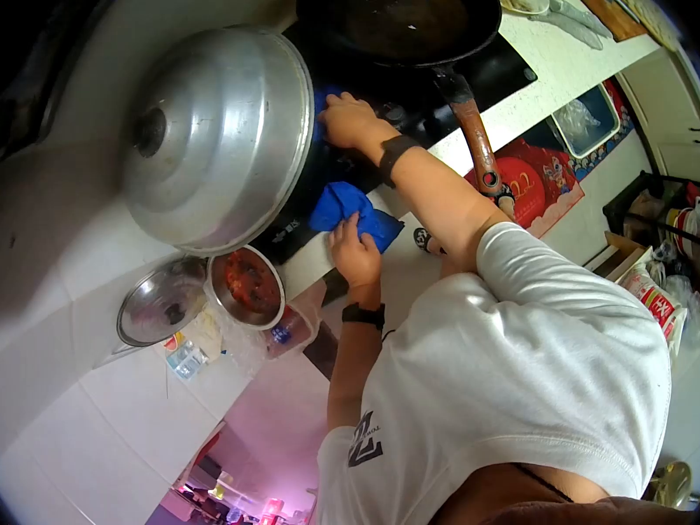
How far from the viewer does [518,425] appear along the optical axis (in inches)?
5.06

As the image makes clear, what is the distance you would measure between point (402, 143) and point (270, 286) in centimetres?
43.1

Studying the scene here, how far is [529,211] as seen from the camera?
1120 millimetres

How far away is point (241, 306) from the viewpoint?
1.963ft

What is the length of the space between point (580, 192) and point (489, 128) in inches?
46.41

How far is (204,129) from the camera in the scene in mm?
254

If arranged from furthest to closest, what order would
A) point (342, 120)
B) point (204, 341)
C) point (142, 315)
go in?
point (204, 341)
point (142, 315)
point (342, 120)

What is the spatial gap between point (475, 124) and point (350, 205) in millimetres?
285

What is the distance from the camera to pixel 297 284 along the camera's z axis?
24.61 inches

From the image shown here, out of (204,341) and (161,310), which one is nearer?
(161,310)

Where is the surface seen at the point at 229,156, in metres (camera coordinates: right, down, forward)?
(-0.135, -0.122, 0.267)

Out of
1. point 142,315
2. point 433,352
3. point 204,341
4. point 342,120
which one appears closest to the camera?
point 433,352

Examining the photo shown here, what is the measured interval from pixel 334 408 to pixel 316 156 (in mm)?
508

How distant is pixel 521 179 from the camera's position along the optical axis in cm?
110.4

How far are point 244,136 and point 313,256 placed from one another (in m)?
0.357

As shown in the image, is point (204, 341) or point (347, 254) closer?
point (347, 254)

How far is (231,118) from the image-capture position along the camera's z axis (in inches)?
9.93

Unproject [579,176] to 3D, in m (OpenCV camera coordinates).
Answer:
(1.262, -0.510, 1.026)

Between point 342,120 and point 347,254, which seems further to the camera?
point 347,254

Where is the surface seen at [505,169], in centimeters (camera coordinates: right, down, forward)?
(75.9, -46.9, 110.7)

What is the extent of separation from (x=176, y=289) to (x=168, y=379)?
1.343 feet

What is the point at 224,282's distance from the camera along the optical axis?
0.618 meters

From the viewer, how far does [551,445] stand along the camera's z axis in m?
0.102
